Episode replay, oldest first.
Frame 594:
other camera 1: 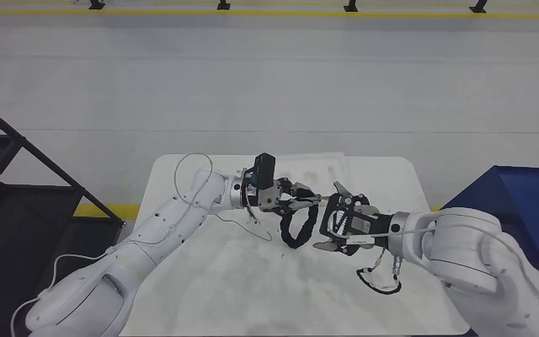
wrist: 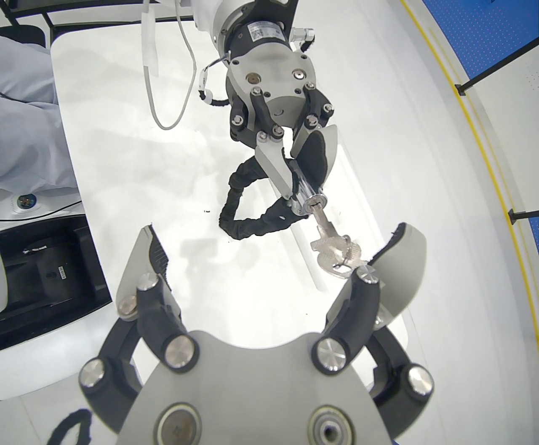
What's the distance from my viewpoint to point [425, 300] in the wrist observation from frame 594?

approx. 1320 mm

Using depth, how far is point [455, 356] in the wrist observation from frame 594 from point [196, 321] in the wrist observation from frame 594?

approx. 2040 mm

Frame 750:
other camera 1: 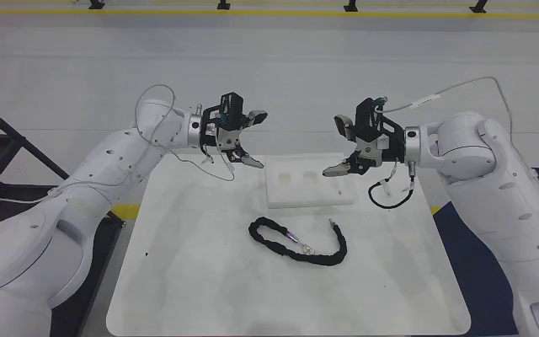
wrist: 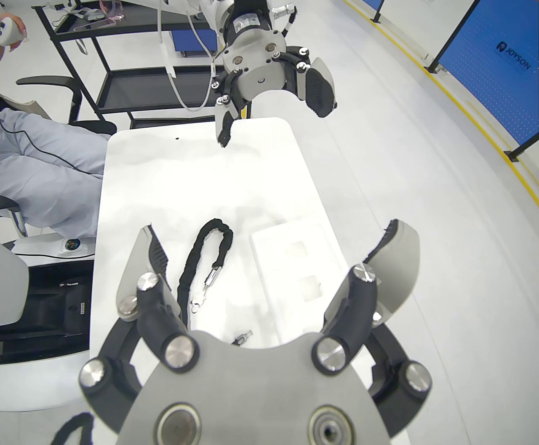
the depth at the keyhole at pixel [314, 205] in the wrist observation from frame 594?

approx. 150 mm

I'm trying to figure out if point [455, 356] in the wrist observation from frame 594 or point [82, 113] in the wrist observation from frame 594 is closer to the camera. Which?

point [82, 113] in the wrist observation from frame 594

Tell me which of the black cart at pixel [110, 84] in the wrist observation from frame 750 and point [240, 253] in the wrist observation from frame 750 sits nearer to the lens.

point [240, 253] in the wrist observation from frame 750

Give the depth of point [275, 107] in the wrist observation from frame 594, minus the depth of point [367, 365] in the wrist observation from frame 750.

-242 mm

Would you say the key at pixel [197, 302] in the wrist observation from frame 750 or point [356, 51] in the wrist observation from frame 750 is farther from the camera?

point [356, 51] in the wrist observation from frame 750

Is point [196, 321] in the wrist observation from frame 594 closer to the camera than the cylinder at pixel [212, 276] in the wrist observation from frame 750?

yep

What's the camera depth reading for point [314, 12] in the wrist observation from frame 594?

approx. 1407 mm

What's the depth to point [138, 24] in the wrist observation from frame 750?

approx. 718 mm

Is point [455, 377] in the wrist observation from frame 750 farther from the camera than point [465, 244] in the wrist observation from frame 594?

nope

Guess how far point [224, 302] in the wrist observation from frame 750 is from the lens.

approx. 449 mm

